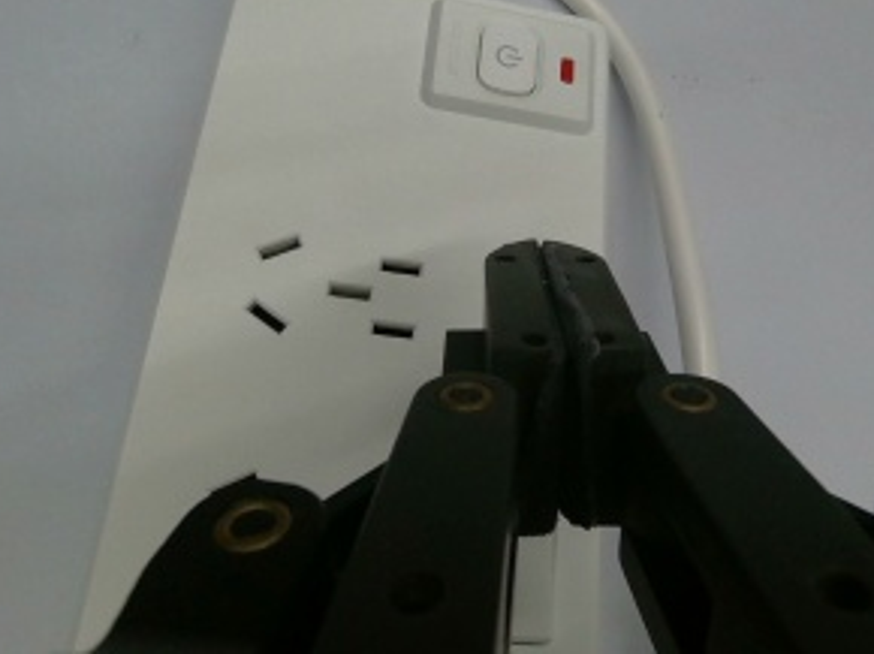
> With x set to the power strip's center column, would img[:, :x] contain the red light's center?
no
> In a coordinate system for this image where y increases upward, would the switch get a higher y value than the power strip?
yes
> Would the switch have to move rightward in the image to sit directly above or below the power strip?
no
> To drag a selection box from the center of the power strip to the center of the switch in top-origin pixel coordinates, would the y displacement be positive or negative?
negative
